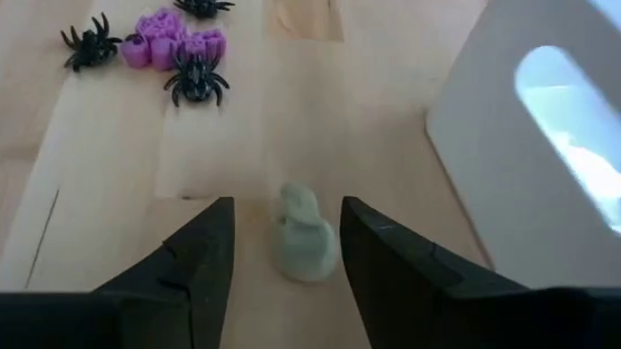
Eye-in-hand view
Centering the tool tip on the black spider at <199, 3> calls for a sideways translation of 0.043 meters to the left.
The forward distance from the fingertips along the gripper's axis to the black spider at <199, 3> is 0.111 meters.
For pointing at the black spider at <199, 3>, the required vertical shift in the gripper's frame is up.
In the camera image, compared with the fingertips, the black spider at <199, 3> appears higher.
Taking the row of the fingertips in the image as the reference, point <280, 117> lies above it.
